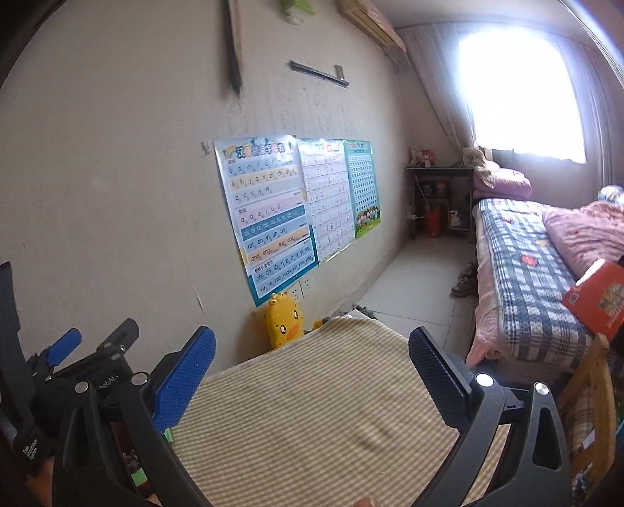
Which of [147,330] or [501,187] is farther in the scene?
[501,187]

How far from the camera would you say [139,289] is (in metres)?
0.51

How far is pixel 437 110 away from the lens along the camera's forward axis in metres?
1.86

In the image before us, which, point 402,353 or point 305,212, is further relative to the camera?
point 305,212

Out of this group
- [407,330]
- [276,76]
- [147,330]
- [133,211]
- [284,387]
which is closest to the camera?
[284,387]

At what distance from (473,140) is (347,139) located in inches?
62.61

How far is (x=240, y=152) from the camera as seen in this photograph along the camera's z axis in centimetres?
71.1

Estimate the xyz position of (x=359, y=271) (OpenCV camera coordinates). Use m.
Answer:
(0.291, 0.049, 1.477)

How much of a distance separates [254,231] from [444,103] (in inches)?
93.42

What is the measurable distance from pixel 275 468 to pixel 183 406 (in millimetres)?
323

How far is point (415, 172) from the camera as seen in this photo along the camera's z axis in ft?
7.25

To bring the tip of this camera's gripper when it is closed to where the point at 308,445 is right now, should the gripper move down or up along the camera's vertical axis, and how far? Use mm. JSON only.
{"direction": "down", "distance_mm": 256}

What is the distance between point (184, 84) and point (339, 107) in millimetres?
904

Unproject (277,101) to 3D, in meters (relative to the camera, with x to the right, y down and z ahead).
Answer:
(-0.139, -0.643, 0.794)

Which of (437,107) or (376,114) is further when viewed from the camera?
(437,107)

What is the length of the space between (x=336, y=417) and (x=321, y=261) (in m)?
0.85

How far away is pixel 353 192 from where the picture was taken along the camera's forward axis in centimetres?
132.4

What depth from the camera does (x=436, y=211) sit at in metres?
2.15

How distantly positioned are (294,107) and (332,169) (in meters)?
0.37

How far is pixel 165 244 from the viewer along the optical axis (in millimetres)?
559

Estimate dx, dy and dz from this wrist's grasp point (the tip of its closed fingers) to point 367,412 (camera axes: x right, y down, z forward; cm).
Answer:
(9.3, 22.0, 21.7)

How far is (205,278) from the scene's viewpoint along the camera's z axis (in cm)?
67.5

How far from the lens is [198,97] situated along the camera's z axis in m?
0.54

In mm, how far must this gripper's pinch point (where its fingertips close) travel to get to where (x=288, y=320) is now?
766

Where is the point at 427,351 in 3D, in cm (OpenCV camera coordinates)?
(4.9, 3.8, 8.9)

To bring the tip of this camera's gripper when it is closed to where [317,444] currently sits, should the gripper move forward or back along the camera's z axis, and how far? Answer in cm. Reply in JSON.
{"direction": "forward", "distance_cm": 17.5}

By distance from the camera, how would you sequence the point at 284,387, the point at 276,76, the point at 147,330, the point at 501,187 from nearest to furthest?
the point at 284,387, the point at 147,330, the point at 276,76, the point at 501,187
